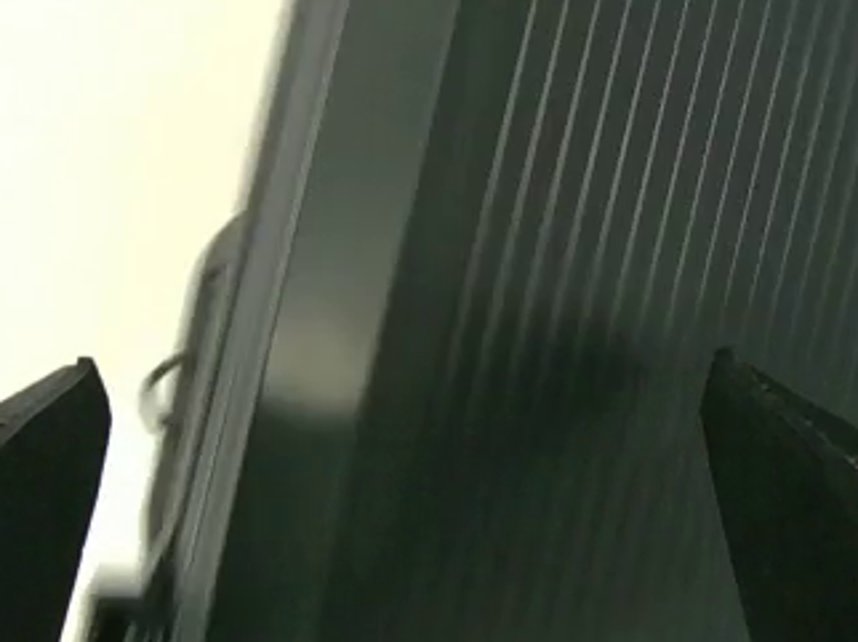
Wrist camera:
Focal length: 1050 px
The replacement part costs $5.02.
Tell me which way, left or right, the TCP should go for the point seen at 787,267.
right

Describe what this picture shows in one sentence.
A close-up, tilted view shows a dark, shiny surface with thin parallel lines and a grey edge beside a bright pale area, with dark gripper fingers at both sides.

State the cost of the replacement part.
The replacement part costs $5.02.

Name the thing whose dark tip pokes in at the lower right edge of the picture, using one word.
Gripper

